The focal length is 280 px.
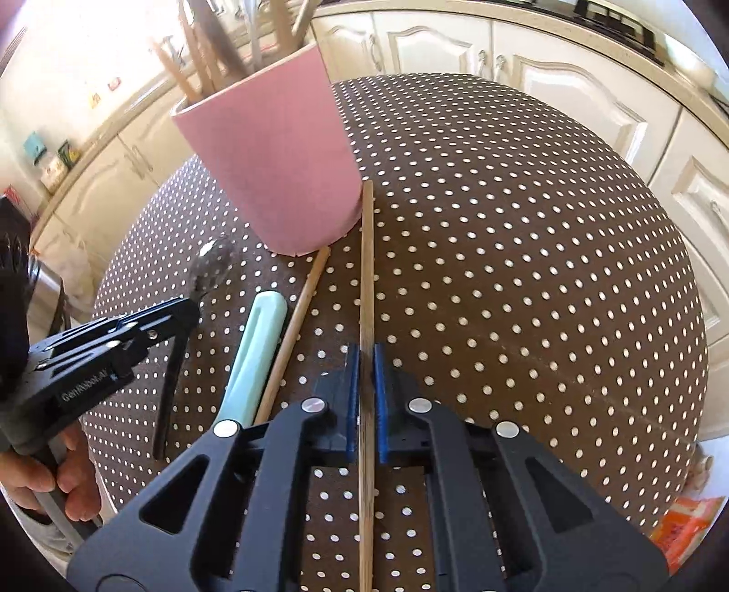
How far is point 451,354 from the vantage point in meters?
0.126

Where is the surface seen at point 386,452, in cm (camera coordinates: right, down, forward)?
(0.5, 4.4, 6.3)

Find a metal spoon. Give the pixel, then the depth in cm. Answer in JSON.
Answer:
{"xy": [213, 259], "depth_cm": 19.2}

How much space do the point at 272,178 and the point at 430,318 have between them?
0.342ft

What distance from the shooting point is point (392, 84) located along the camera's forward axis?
0.915 ft

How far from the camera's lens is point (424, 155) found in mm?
196

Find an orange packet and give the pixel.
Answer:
(684, 523)

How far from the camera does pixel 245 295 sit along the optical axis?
16.9 centimetres

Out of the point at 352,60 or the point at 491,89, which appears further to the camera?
the point at 352,60

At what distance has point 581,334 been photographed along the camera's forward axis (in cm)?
11.3

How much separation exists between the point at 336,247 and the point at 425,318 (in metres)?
0.070

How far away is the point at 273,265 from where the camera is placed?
175mm

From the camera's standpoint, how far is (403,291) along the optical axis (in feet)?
0.485

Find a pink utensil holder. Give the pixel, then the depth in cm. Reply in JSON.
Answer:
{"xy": [283, 173], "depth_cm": 12.7}

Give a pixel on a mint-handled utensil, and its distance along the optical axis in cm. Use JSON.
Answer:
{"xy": [259, 337], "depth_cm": 14.4}

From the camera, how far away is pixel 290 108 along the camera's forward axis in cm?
10.4

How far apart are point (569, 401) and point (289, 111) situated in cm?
18.7

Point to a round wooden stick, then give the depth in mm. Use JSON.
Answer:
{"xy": [300, 318], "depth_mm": 149}

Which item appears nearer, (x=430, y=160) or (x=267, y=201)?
(x=267, y=201)

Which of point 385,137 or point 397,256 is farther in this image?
point 385,137

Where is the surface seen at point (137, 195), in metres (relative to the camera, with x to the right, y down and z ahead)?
(-0.922, -0.347, 0.822)

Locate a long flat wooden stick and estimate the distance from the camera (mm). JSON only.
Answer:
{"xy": [367, 251], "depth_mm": 159}

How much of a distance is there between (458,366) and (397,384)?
4.6cm
